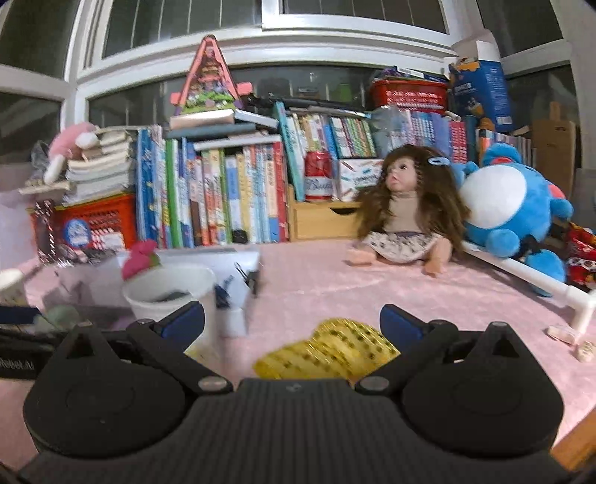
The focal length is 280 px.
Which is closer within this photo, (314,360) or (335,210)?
(314,360)

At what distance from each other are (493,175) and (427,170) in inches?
4.92

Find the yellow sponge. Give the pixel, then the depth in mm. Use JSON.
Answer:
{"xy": [328, 354], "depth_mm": 194}

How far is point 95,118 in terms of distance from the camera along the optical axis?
744mm

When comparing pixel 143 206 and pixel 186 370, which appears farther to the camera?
pixel 143 206

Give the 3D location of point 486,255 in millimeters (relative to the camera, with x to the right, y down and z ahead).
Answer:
(304, 28, 364)

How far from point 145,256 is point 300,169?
427 millimetres

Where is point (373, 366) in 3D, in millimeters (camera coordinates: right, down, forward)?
(63, 104, 201)

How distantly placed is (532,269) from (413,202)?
0.800 ft

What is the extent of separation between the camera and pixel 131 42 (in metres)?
0.709

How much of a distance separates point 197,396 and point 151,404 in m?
0.011

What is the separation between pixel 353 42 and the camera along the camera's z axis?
0.678 metres

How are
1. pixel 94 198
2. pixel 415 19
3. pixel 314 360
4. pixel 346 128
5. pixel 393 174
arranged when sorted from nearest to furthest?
pixel 314 360, pixel 393 174, pixel 94 198, pixel 346 128, pixel 415 19

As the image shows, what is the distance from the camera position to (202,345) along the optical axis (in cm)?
18.7

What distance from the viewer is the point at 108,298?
0.278 metres

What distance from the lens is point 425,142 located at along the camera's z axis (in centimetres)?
62.6

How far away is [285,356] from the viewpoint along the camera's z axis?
195 millimetres

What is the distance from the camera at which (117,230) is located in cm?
56.0
